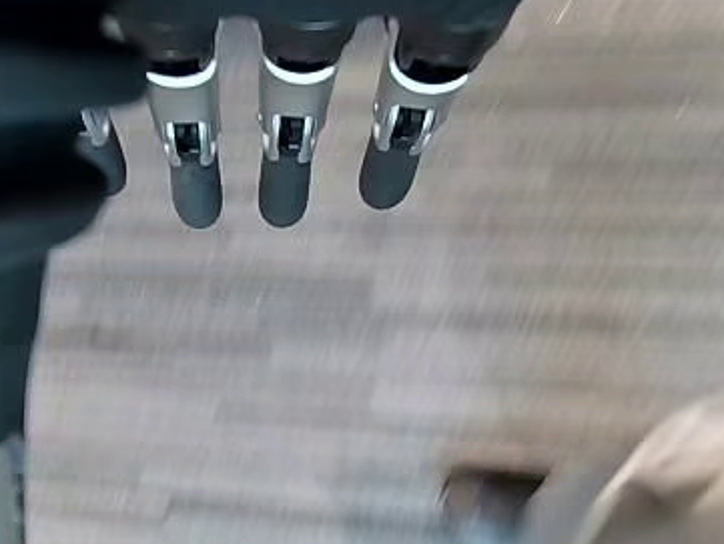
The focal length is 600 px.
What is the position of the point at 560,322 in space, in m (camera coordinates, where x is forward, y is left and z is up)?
(0.589, -0.174, -0.048)

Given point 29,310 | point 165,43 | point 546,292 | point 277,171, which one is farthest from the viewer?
point 546,292

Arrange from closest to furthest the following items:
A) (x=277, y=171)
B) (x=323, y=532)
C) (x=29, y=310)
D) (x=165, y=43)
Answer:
1. (x=29, y=310)
2. (x=165, y=43)
3. (x=277, y=171)
4. (x=323, y=532)

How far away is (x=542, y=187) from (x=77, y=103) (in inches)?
23.72

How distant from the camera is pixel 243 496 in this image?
53.9cm

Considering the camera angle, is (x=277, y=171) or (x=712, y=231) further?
(x=712, y=231)

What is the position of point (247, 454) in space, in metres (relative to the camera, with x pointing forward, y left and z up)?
(0.550, 0.106, -0.172)

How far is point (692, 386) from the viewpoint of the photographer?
574 mm

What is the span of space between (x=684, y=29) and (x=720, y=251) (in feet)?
0.726

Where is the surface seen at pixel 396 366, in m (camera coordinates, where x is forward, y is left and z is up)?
(0.575, -0.031, -0.088)

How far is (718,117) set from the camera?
652 millimetres

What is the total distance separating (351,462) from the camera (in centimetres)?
55.0

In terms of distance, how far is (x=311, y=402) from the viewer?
565mm

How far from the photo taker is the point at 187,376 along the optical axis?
0.570 meters

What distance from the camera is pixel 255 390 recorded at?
0.567m

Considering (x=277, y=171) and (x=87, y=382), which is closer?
(x=277, y=171)

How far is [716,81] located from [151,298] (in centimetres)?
56.8

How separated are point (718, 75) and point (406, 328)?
370mm

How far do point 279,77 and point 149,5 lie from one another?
0.060 metres

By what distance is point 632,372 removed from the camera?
22.73 inches

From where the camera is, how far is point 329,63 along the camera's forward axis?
0.143 metres

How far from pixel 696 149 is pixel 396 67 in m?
0.583

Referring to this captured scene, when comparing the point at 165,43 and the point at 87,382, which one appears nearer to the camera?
the point at 165,43
